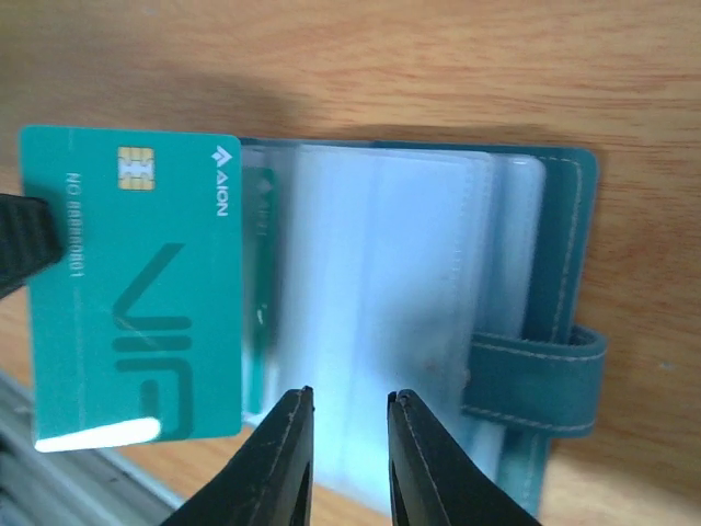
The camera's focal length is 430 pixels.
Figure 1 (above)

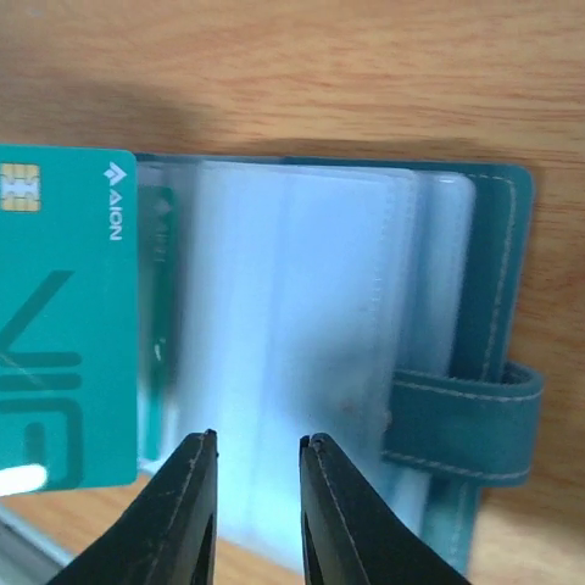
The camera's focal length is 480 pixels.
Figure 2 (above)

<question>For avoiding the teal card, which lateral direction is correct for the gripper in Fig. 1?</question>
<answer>right</answer>
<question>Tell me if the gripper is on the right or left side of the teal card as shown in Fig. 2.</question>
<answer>right</answer>
